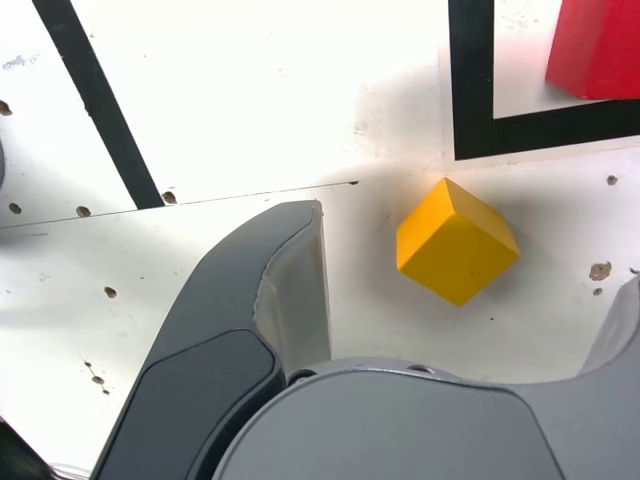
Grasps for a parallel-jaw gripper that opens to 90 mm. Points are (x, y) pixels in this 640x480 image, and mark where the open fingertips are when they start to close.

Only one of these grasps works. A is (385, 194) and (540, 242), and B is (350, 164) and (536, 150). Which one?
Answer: A

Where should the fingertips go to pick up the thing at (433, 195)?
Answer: [[377, 226], [529, 243]]

